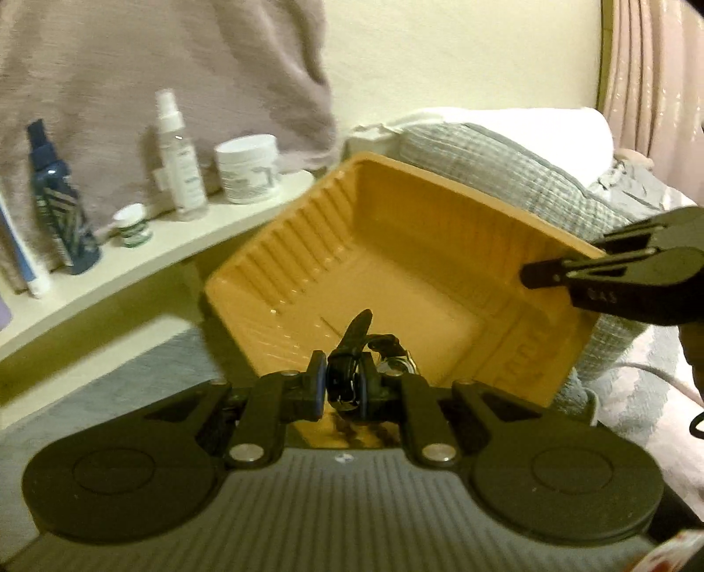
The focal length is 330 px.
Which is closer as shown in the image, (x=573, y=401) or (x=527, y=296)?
(x=527, y=296)

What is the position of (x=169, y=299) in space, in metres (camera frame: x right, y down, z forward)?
(-0.208, 0.024, 0.353)

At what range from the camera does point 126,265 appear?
0.242 m

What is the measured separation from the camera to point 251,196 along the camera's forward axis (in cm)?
30.5

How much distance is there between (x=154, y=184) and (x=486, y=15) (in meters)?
0.748

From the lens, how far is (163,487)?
0.144ft

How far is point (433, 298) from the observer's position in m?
0.272

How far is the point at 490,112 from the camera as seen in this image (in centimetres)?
48.8

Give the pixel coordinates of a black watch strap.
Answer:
[350,357]

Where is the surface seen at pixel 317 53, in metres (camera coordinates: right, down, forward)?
(-0.030, -0.263, 0.315)

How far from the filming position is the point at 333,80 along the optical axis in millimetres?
401

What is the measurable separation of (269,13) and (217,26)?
60 millimetres

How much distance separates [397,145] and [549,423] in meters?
0.417

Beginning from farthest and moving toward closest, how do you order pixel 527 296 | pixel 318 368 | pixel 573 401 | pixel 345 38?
1. pixel 345 38
2. pixel 573 401
3. pixel 527 296
4. pixel 318 368

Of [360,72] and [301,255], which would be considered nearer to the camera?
[301,255]

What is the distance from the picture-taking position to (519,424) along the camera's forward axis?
64mm

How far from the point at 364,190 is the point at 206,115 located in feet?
0.602

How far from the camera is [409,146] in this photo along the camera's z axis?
1.204 ft
